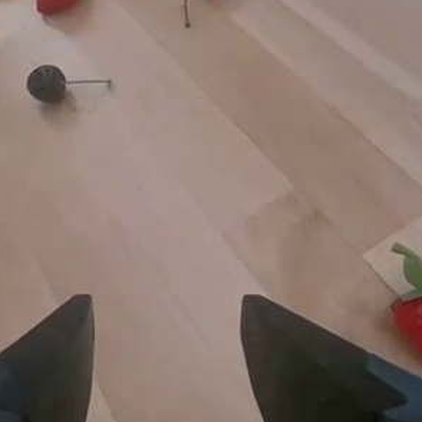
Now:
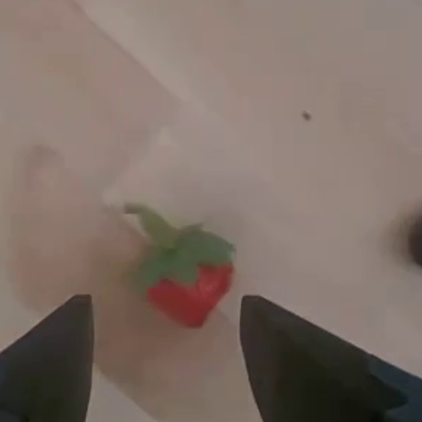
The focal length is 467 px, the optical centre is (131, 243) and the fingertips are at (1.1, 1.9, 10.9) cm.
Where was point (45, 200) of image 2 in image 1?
[316, 250]
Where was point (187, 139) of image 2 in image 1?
out of view
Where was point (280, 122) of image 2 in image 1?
out of view
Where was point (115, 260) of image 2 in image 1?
[371, 307]
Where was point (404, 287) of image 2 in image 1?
out of view
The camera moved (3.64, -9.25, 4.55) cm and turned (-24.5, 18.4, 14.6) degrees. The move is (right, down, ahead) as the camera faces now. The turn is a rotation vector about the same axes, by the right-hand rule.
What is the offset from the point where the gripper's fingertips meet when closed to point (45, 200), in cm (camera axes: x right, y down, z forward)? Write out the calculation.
In image 1: (316, 250)
Lens distortion: small
With the camera's turn undone = (316, 250) rotated by (24.5, -18.4, -14.6) degrees = (136, 15)
Shift in y = 15 - 200 = -185 px
Pixels from centre = 15 - 243 = -228 px
Depth = (focal length * move down - pixels from centre * move ahead) / shift = (467 * (-9.25) - (-228) * 4.55) / (-185) = (-4319.75 - (-1037.4)) / (-185) = -3282.35 / (-185) = 17.7 cm
Right of the camera = (x - centre x) * depth / focal length = (45 - 131) * 17.7 / 467 = -3.3 cm
Down from the camera = (y - centre y) * depth / focal length = (200 - 243) * 17.7 / 467 = -1.6 cm
Offset = (right, down, depth) - fingertips = (-3.3, -1.6, 17.7) - (1.1, 1.9, 10.9) = (-4.4, -3.5, 6.8) cm
Between the fingers? no
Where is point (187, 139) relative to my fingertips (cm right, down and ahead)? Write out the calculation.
In image 1: out of view, so can't triangulate
Depth by eye ~ 17.8 cm
Right of the camera = (x - centre x) * depth / focal length = (187 - 131) * 17.8 / 467 = 2.1 cm
Down from the camera = (y - centre y) * depth / focal length = (139 - 243) * 17.8 / 467 = -4.0 cm
Offset = (right, down, depth) - fingertips = (2.1, -4.0, 17.8) - (1.1, 1.9, 10.9) = (1.0, -5.9, 6.9) cm
Between the fingers? no
